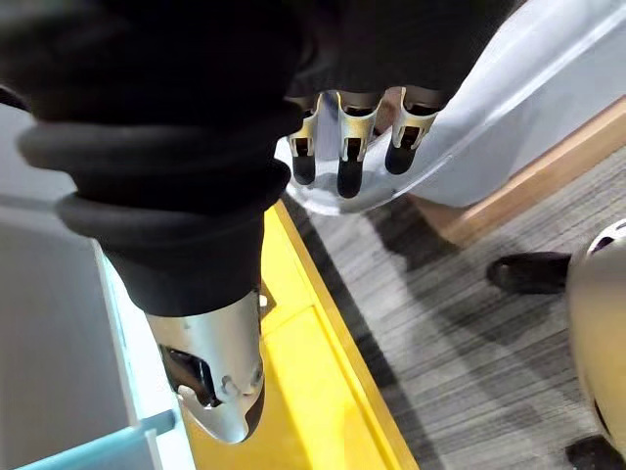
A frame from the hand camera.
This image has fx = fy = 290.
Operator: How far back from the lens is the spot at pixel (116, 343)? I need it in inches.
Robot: 32.1 in
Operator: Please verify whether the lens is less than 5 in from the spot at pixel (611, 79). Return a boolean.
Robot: False
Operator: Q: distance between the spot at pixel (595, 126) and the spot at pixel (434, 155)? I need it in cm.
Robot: 32.3 cm
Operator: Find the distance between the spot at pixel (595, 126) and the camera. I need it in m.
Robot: 0.338 m
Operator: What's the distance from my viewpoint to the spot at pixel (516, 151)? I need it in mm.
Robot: 311 mm
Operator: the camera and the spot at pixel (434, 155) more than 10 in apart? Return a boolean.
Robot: False
